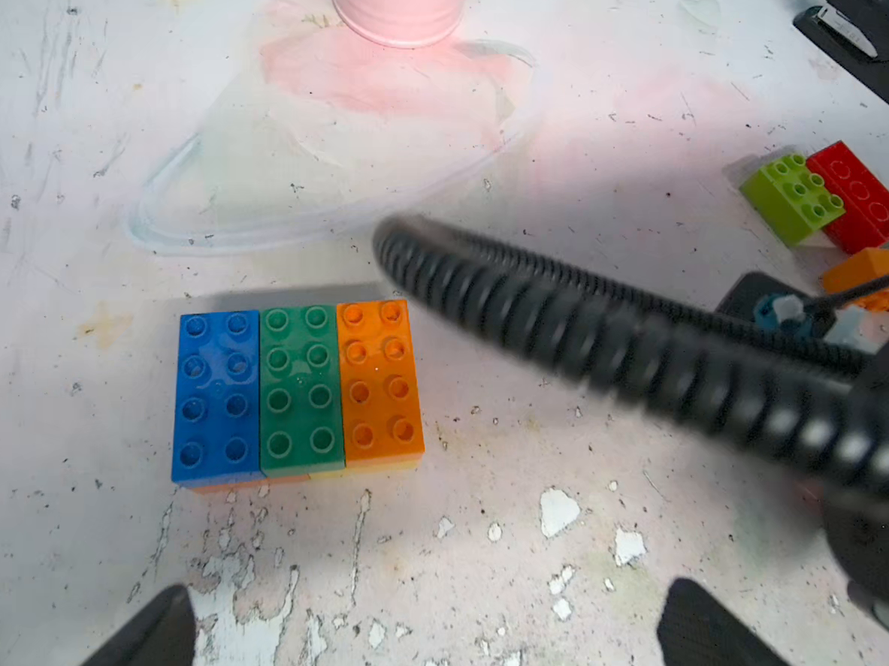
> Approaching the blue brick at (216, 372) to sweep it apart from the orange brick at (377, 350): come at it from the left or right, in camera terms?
Right.
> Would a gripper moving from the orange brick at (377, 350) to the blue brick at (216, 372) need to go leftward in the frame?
Yes.
